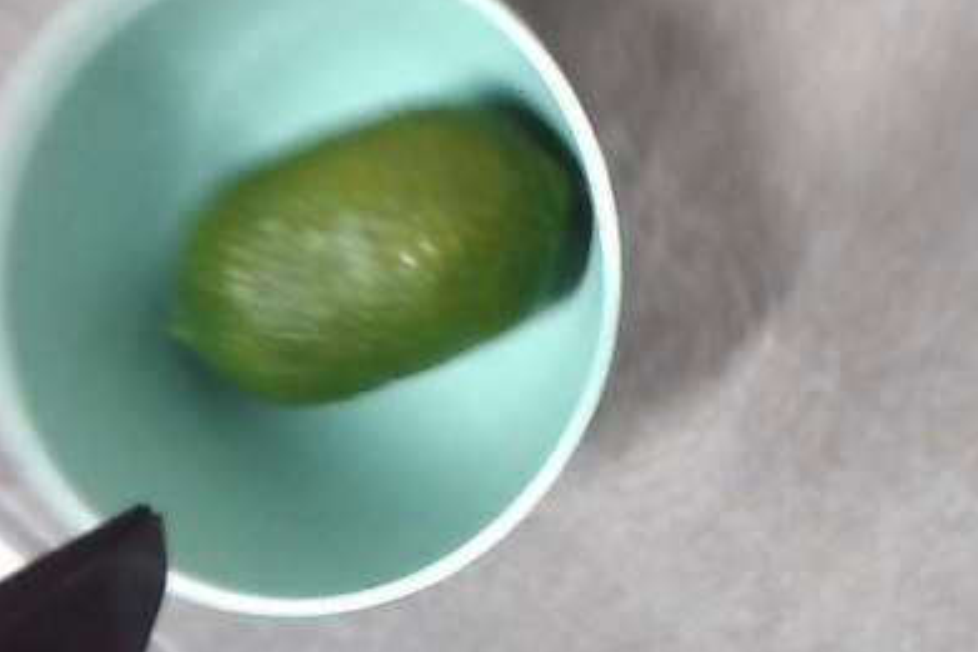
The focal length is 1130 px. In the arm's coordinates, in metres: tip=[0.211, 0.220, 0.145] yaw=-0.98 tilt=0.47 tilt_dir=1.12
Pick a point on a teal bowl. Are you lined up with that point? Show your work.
Teal bowl: pixel (244, 38)
Where the gripper would land: (718, 426)
Error right in the picture: about -0.092 m
Error up in the picture: about 0.078 m
Picture right, in the arm's axes = (cos(yaw), sin(yaw)) = (cos(-0.98), sin(-0.98)) = (0.557, -0.830)
Picture up, in the arm's axes = (-sin(yaw), cos(yaw)) = (0.830, 0.557)
Move = error right * picture right + error up * picture up = -0.092 * (0.557, -0.830) + 0.078 * (0.830, 0.557) = (0.013, 0.120) m
Target = tip + move = (0.211, 0.220) + (0.013, 0.120) = (0.224, 0.340) m
Length of the move = sqrt(0.013^2 + 0.120^2) = 0.121 m
Lined up (within 0.02 m)? 0.121 >= 0.02, so no
